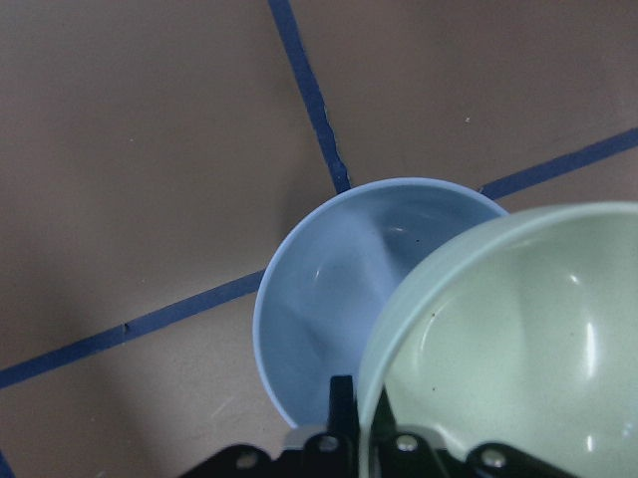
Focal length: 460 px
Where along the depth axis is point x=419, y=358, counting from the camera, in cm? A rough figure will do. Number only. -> 17
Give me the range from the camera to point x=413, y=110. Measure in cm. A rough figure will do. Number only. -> 25
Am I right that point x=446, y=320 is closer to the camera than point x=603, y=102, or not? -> Yes
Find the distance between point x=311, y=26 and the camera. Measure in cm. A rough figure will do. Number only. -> 24
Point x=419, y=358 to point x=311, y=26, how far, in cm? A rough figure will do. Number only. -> 17
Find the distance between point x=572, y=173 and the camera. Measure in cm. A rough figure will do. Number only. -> 26
